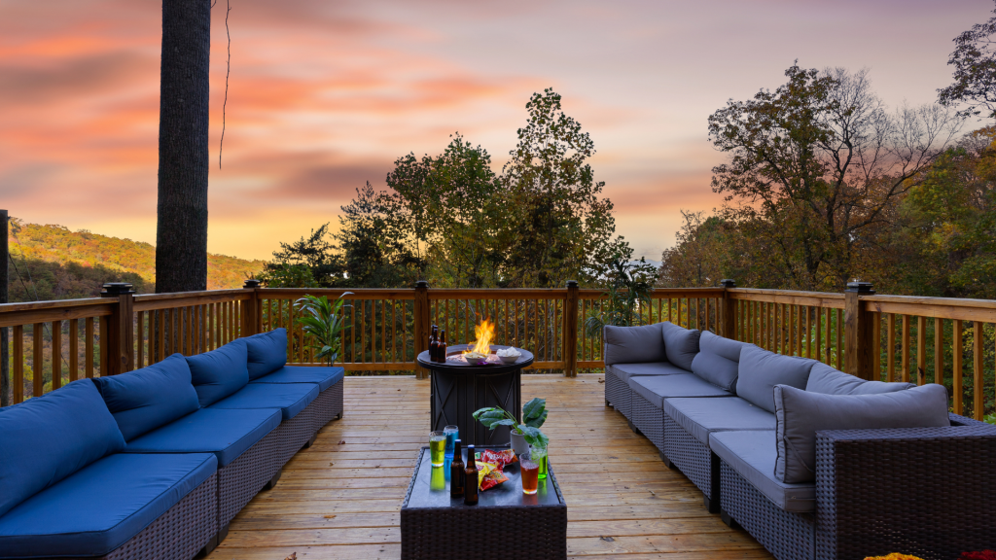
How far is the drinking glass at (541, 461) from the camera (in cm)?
182.5
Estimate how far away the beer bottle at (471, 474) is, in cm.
168.4
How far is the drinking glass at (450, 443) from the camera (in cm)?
197.5
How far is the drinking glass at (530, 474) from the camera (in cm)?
176.2
